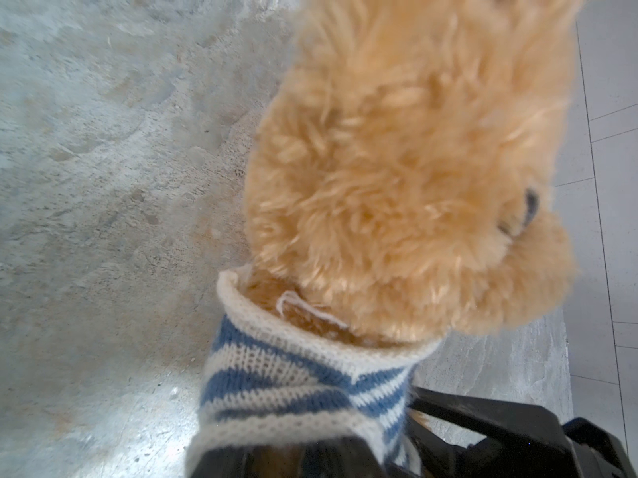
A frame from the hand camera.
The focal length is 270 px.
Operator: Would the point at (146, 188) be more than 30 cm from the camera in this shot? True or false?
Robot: false
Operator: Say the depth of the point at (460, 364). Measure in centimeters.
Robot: around 29.7 cm
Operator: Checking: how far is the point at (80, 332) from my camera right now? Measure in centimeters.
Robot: around 10.9 cm
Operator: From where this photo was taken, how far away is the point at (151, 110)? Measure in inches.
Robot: around 5.6 in
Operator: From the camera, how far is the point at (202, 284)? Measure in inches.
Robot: around 5.7 in
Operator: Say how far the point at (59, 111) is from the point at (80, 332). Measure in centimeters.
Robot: around 9.9 cm
